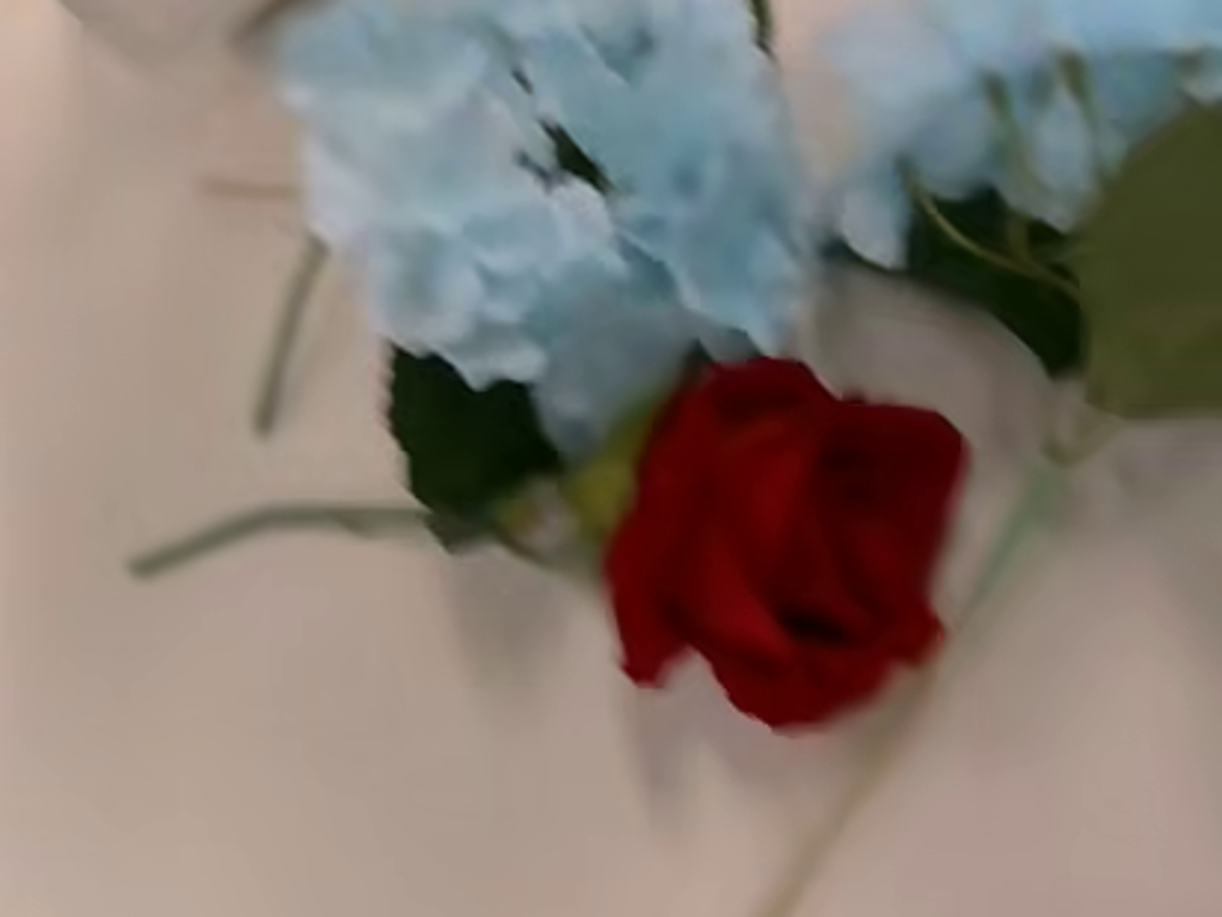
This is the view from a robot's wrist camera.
**If someone behind the camera can't find the red bloom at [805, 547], should I say check to the left or right of the blue flower at [567, 173]?**
Right.

**For someone looking through this camera's viewfinder, is the red bloom on their left or right?**
Right.

**Suppose the photo is turned upside down. Does the red bloom end up nearer the bottom than the blue flower at [567, 173]?**
No.

